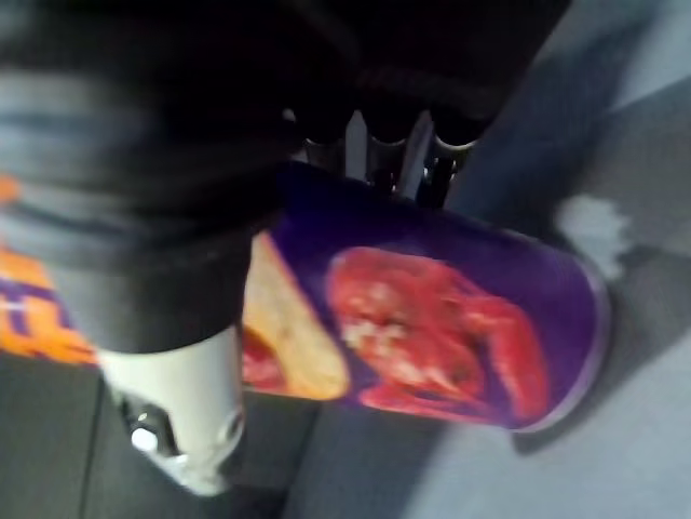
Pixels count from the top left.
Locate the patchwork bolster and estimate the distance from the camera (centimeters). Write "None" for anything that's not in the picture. None
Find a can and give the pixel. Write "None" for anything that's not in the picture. column 432, row 323
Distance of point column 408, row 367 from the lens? 8.7 cm
